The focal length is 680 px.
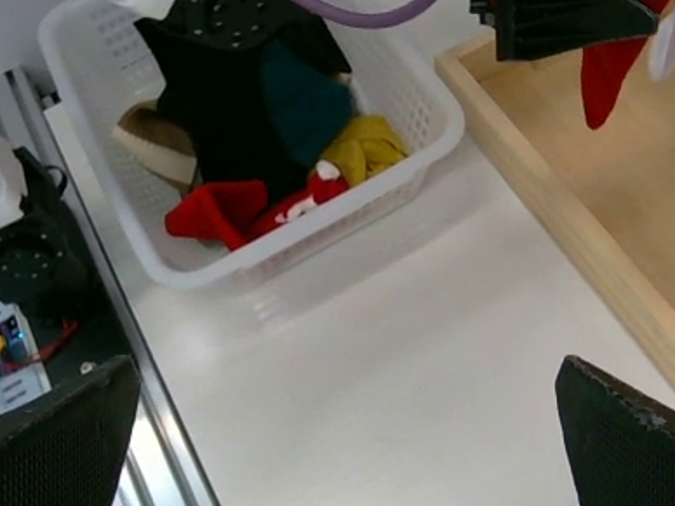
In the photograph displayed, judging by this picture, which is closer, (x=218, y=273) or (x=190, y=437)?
(x=218, y=273)

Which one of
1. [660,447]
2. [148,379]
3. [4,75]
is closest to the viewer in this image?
[660,447]

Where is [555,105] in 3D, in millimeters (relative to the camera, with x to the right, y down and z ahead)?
(203, -137, 630)

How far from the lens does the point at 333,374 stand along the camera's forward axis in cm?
53.8

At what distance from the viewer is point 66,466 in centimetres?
11.3

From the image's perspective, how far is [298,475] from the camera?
0.50m

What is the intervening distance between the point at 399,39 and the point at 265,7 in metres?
0.20

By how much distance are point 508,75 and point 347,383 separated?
1.109 ft

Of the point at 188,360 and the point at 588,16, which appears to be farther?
the point at 188,360

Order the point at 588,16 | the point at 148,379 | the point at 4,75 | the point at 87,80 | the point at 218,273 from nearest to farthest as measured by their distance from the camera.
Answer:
1. the point at 588,16
2. the point at 218,273
3. the point at 148,379
4. the point at 87,80
5. the point at 4,75

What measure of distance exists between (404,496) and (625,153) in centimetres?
35.1

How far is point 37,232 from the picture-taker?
491 mm

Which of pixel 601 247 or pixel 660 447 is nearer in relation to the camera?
pixel 660 447

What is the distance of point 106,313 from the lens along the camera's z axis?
1.925ft

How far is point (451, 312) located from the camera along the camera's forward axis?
54.9 centimetres

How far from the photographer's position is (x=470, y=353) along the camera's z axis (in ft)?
1.74

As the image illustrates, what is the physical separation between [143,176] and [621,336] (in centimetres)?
42.0

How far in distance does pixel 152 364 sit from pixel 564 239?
1.159ft

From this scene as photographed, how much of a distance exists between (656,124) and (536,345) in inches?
9.52

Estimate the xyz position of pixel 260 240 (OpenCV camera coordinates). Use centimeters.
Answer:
(-5.5, -0.8, 48.8)

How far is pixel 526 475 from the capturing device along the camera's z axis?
47.8cm

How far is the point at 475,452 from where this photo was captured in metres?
0.49

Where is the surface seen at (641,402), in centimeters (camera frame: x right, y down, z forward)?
(5.2, 2.5, 11.3)
